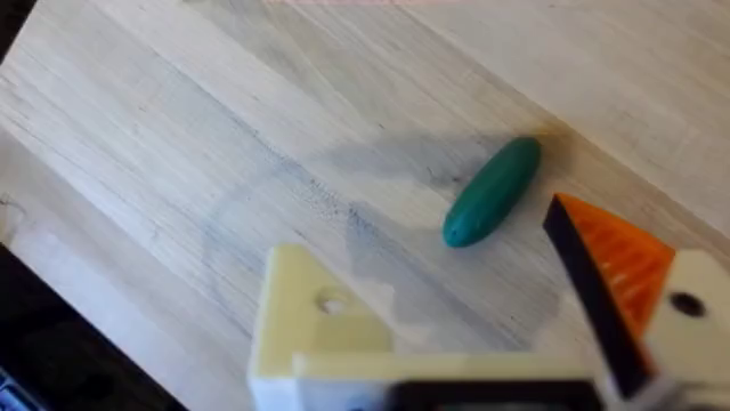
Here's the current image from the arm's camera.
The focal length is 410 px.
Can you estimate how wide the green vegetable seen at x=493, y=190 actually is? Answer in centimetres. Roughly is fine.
Looks like 3cm.
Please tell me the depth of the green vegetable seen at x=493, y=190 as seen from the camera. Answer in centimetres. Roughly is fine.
27cm from the camera.
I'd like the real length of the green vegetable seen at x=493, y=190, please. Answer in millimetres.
Looks like 110mm.
